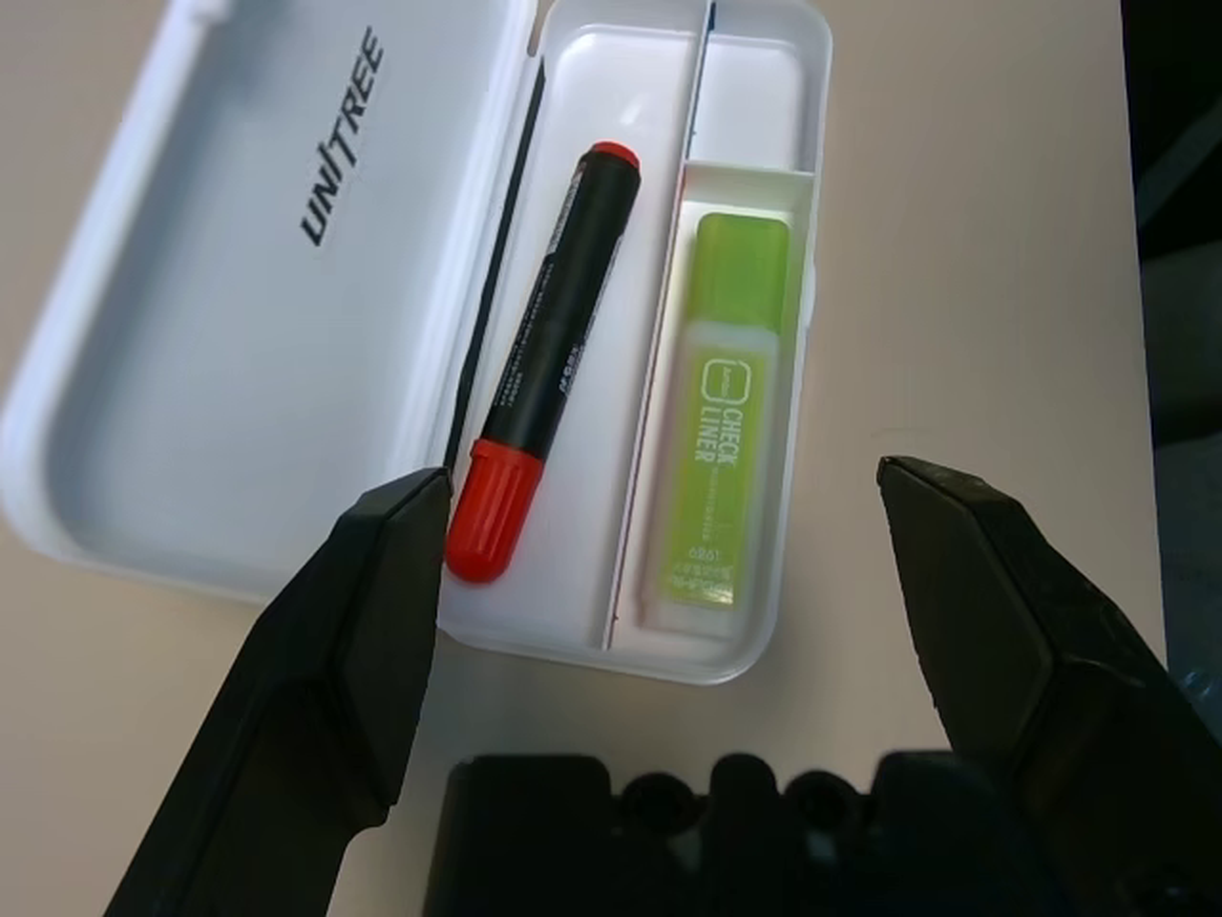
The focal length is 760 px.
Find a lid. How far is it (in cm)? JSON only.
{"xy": [739, 262], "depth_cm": 20.3}
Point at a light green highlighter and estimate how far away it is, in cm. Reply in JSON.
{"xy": [707, 543], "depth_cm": 18.3}
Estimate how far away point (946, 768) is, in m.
0.066
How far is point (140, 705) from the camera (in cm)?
17.8
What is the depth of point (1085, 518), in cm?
18.8
